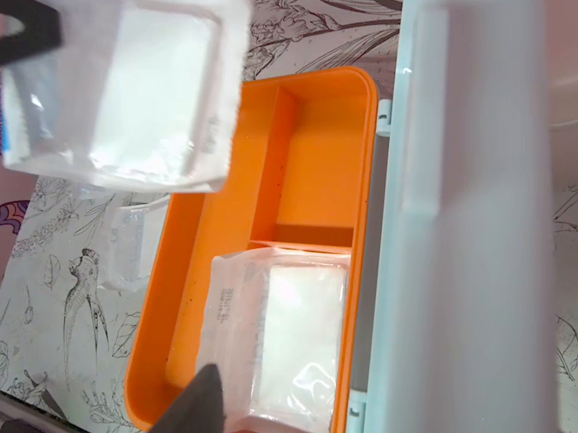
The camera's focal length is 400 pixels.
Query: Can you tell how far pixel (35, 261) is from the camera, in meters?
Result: 0.642 m.
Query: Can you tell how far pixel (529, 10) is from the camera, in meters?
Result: 0.063 m.
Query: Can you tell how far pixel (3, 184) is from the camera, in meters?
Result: 0.734 m.
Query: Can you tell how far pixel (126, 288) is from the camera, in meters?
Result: 0.513 m.
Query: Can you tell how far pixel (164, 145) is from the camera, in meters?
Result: 0.195 m.
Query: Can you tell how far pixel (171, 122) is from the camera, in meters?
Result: 0.193 m.
